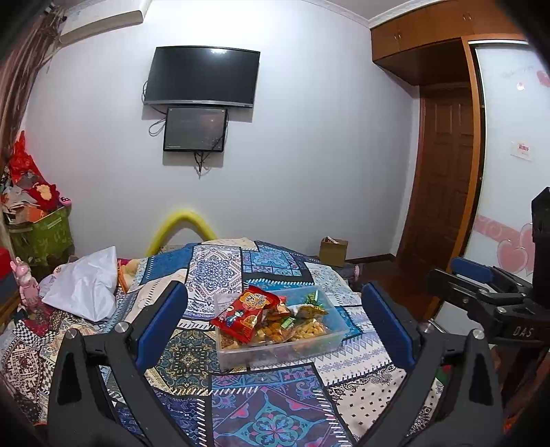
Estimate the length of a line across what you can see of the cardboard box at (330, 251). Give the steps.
Real span ≈ 20.0 cm
Opposite edges: (319, 250), (346, 254)
Span in pixels = √((346 - 319)² + (254 - 250)²) = 27 px
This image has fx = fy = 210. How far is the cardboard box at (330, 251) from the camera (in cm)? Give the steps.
Depth = focal length · real span / span in pixels = 210 · 20.0 / 27 = 155.6 cm
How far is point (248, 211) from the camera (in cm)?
151.9
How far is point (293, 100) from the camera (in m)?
1.36
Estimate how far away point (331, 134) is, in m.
1.53
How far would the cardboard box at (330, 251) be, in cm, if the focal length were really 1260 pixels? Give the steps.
Depth = focal length · real span / span in pixels = 1260 · 20.0 / 27 = 933.3 cm
